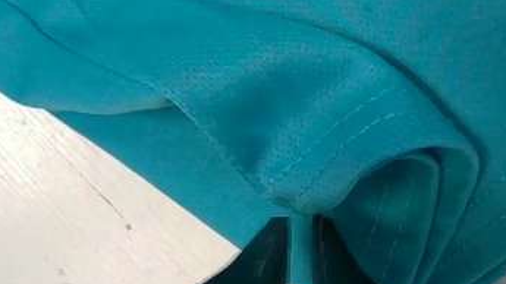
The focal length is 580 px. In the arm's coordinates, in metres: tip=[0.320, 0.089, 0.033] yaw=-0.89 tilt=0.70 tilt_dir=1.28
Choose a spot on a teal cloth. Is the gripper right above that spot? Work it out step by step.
Teal cloth: pixel (417, 27)
Spot straight below the gripper: (337, 201)
Error right in the picture ≈ 0.022 m
Error up in the picture ≈ 0.051 m
Picture right, in the arm's axes = (cos(yaw), sin(yaw)) = (cos(-0.89), sin(-0.89)) = (0.629, -0.777)
Picture up, in the arm's axes = (-sin(yaw), cos(yaw)) = (0.777, 0.629)
Move = error right * picture right + error up * picture up = 0.022 * (0.629, -0.777) + 0.051 * (0.777, 0.629) = (0.053, 0.015) m
Goal = tip + move = (0.320, 0.089) + (0.053, 0.015) = (0.373, 0.104) m
Length of the move = sqrt(0.053^2 + 0.015^2) = 0.055 m
Lined up (within 0.02 m)? 0.055 >= 0.02, so no
